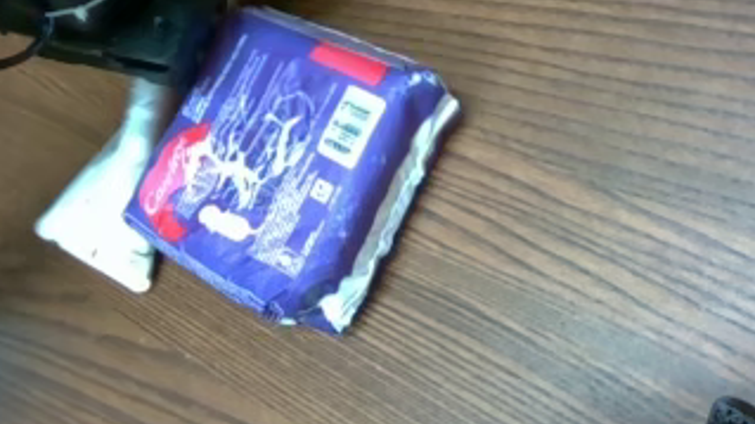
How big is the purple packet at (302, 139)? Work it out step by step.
True span ~ 12.9 cm
Opposite edges: (226, 292), (353, 38)
Span in the image = sqrt((353 - 226)**2 + (292 - 38)**2) = 284 px
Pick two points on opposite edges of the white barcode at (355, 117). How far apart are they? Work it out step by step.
True span ~ 3.3 cm
Opposite edges: (334, 160), (368, 93)
Span in the image = sqrt((368 - 334)**2 + (160 - 93)**2) = 75 px
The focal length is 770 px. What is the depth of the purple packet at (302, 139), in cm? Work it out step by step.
Distance from the camera = focal length * true span / span in the image = 770 * 12.9 / 284 = 35.0 cm
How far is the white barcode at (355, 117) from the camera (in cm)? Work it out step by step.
Distance from the camera = focal length * true span / span in the image = 770 * 3.3 / 75 = 33.9 cm
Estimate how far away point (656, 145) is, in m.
0.331
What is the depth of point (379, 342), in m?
0.369
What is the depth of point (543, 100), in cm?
35.9
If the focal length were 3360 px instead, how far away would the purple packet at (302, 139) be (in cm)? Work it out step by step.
Distance from the camera = focal length * true span / span in the image = 3360 * 12.9 / 284 = 152.6 cm
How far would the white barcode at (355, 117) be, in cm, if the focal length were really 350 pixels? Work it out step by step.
Distance from the camera = focal length * true span / span in the image = 350 * 3.3 / 75 = 15.4 cm
